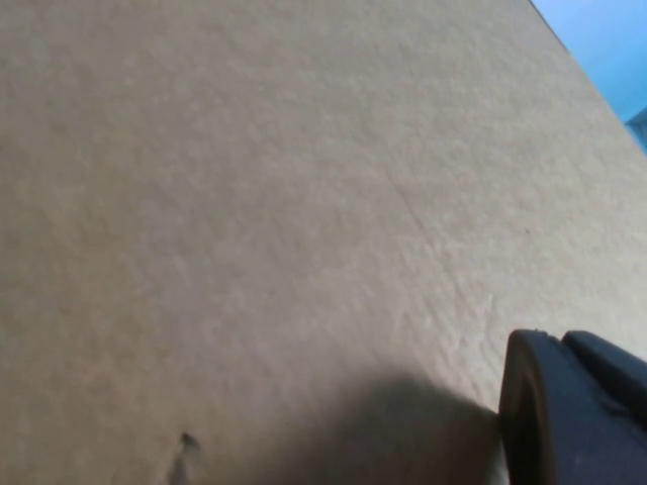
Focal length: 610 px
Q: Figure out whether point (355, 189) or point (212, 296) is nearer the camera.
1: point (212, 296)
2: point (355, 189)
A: 1: point (212, 296)
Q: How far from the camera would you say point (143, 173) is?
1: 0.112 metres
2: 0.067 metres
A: 1: 0.112 metres
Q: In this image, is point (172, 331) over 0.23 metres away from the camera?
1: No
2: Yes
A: 1: No
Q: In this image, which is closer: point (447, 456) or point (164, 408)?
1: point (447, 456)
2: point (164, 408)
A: 2: point (164, 408)
